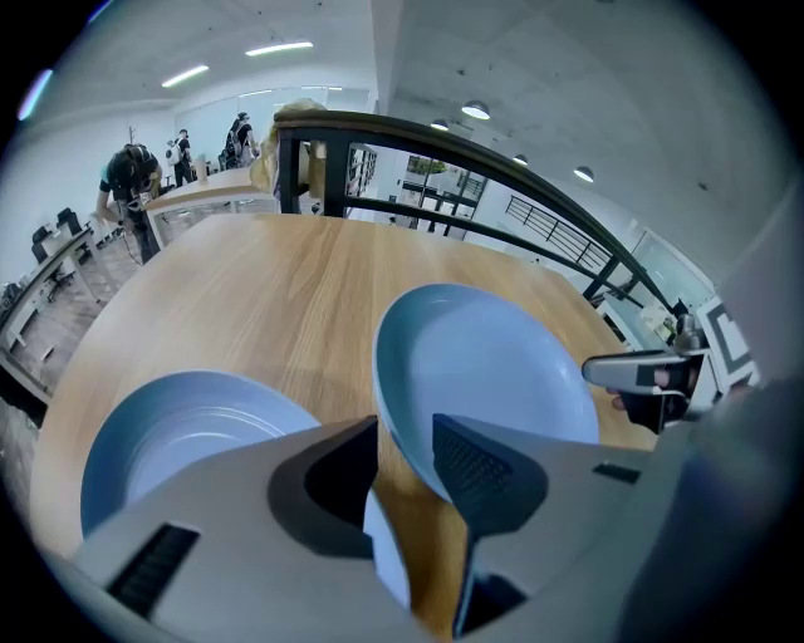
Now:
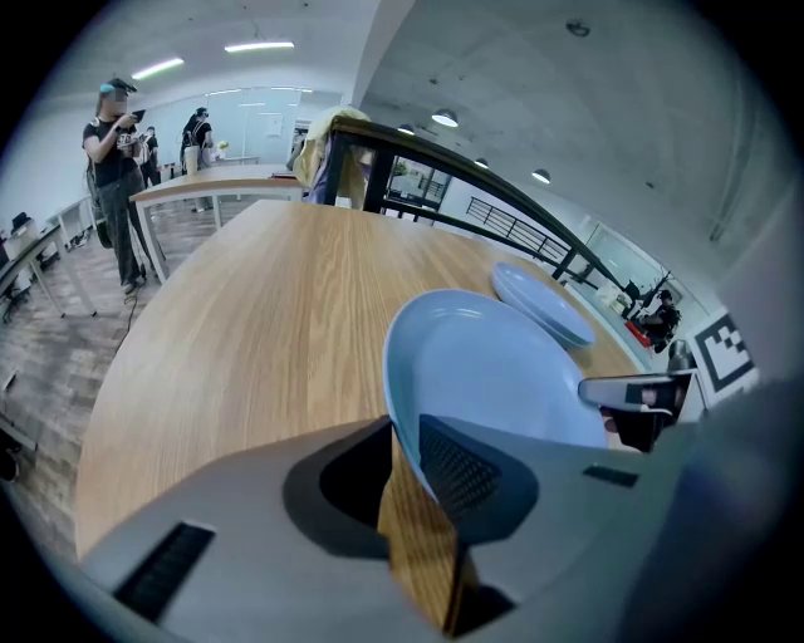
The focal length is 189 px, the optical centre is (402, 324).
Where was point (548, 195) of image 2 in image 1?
[590, 195]
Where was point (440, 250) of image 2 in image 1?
[362, 263]
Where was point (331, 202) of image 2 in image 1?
[291, 205]
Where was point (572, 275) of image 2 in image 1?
[611, 289]
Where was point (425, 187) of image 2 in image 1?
[463, 185]
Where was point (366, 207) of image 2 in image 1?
[327, 207]
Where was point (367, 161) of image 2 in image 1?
[322, 155]
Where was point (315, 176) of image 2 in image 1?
[274, 179]
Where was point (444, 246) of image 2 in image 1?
[378, 256]
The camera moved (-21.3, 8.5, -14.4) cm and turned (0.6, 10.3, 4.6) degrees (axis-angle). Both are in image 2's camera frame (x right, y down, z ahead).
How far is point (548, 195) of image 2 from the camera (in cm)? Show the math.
In image 1: (590, 195)
Lens distortion: too large to triangulate
Depth ≈ 395.5 cm
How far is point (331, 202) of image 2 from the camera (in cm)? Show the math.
In image 1: (291, 205)
Lens distortion: too large to triangulate
Depth ≈ 54.6 cm
